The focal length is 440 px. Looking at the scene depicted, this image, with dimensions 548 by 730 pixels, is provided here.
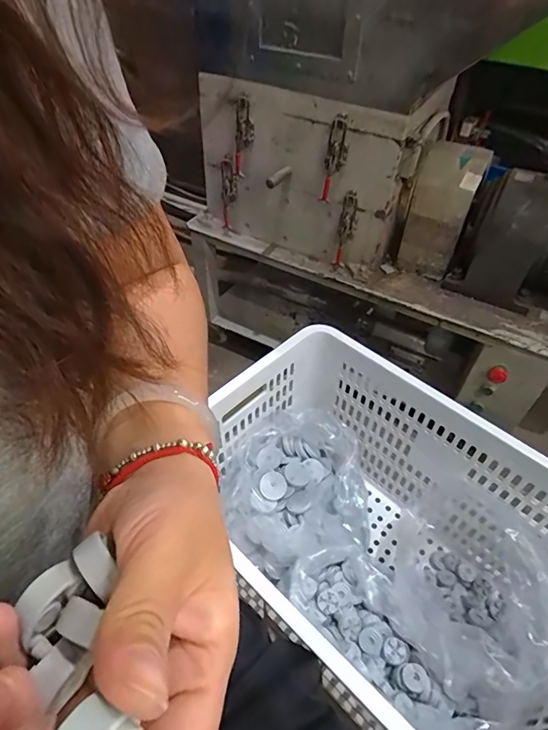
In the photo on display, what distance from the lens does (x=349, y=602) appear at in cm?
62.6

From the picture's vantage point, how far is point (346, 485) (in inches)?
28.75

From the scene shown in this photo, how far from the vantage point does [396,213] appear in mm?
1082

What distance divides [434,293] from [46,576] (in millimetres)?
1074

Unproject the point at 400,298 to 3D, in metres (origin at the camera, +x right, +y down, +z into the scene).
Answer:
(0.296, -0.156, 1.038)

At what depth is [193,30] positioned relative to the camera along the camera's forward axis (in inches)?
38.80

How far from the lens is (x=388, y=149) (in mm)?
899

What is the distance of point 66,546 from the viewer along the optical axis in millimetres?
219

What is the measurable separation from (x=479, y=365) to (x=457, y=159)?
477 millimetres

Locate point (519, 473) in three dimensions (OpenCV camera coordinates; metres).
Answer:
(0.332, 0.147, 0.601)

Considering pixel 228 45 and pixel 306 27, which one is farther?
pixel 228 45

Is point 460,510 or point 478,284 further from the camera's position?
point 478,284

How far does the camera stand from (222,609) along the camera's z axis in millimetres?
158

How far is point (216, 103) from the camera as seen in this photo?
102.9 cm

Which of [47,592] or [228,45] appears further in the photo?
[228,45]

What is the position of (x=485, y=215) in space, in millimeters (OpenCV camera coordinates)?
(493, -348, 1037)

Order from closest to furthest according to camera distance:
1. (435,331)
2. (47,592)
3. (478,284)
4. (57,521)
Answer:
(47,592)
(57,521)
(478,284)
(435,331)

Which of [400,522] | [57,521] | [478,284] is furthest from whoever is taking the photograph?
[478,284]

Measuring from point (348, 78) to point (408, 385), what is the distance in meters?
0.624

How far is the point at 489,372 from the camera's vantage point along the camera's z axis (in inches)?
42.14

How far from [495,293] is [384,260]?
27.9 centimetres

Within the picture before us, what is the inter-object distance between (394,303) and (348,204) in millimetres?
249

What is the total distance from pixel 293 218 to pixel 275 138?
181mm
